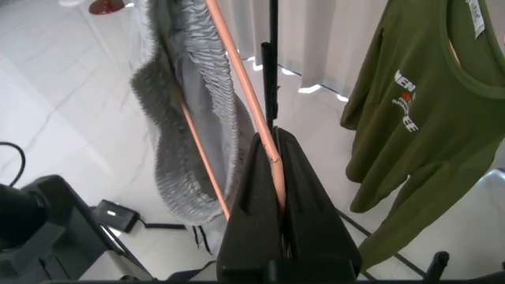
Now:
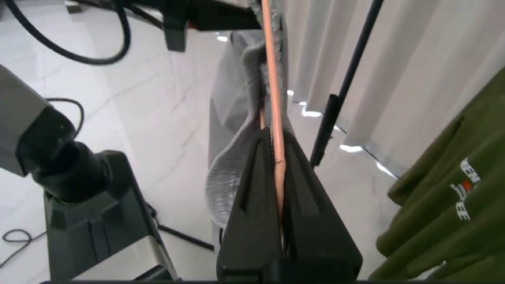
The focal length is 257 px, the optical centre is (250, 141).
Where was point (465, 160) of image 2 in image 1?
[398, 73]
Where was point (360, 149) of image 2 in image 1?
[319, 87]
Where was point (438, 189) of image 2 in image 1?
[383, 107]
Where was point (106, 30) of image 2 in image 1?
[17, 40]
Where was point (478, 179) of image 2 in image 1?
[414, 87]
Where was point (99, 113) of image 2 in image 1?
[45, 133]
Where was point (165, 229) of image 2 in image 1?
[153, 226]
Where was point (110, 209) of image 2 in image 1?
[58, 238]
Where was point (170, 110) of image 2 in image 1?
[118, 107]
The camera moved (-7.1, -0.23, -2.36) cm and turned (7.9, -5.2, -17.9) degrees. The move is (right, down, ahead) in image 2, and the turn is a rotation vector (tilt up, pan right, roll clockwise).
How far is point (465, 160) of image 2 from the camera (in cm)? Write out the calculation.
Same point in image 1: (398, 73)
Lens distortion: small
Corrected for the turn = (398, 73) rotated by (-7.9, 5.2, 17.9) degrees = (437, 160)
Disparity in x = 437 - 465 = -28 px
Pixels from centre = 437 - 250 = 187 px
Depth = (focal length × move right - pixels from centre × move ahead) / disparity = (257 × (-7.1) - 187 × (-2.36)) / (-28) = (-1824.7 - (-441.32)) / (-28) = -1383.38 / (-28) = 49.4 cm
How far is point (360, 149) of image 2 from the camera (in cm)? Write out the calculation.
Same point in image 1: (319, 87)
Lens distortion: small
Corrected for the turn = (319, 87) rotated by (-7.9, 5.2, 17.9) degrees = (351, 149)
Disparity in x = 351 - 360 = -9 px, too small to triangulate
Estimated depth ≈ 162.8 cm
